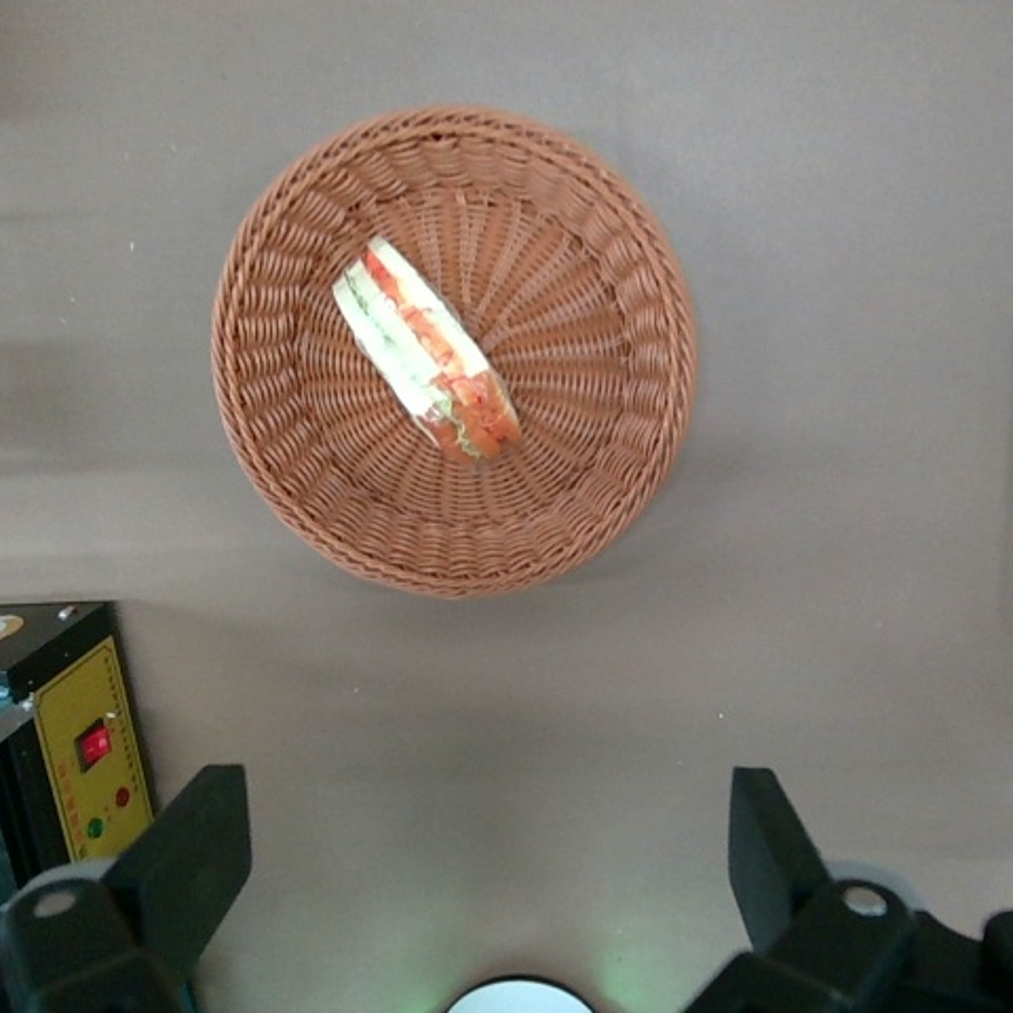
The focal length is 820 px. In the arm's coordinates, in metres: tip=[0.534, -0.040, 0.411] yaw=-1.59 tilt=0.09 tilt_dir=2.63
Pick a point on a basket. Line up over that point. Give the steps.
Basket: pixel (581, 414)
Going straight down, the gripper lands at: (560, 448)
Error right in the picture ≈ 0.014 m
Error up in the picture ≈ 0.023 m
Picture right, in the arm's axes = (cos(yaw), sin(yaw)) = (cos(-1.59), sin(-1.59)) = (-0.019, -1.000)
Picture up, in the arm's axes = (-sin(yaw), cos(yaw)) = (1.000, -0.019)
Move = error right × picture right + error up × picture up = 0.014 × (-0.019, -1.000) + 0.023 × (1.000, -0.019) = (0.023, -0.014) m
Target = tip + move = (0.534, -0.040) + (0.023, -0.014) = (0.557, -0.054) m
Distance to move = √(0.023² + (-0.014)²) = 0.027 m
Lined up before the move (within 0.02 m)? 0.027 ≥ 0.02, so no
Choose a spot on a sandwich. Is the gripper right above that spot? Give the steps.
Sandwich: pixel (425, 351)
Going straight down, the gripper lands at: (560, 448)
Error right in the picture ≈ -0.070 m
Error up in the picture ≈ 0.070 m
Picture right, in the arm's axes = (cos(yaw), sin(yaw)) = (cos(-1.59), sin(-1.59)) = (-0.019, -1.000)
Picture up, in the arm's axes = (-sin(yaw), cos(yaw)) = (1.000, -0.019)
Move = error right × picture right + error up × picture up = -0.070 × (-0.019, -1.000) + 0.070 × (1.000, -0.019) = (0.071, 0.069) m
Target = tip + move = (0.534, -0.040) + (0.071, 0.069) = (0.605, 0.029) m
Distance to move = √(0.071² + 0.069²) = 0.099 m
Lined up (within 0.02 m)? 0.099 ≥ 0.02, so no
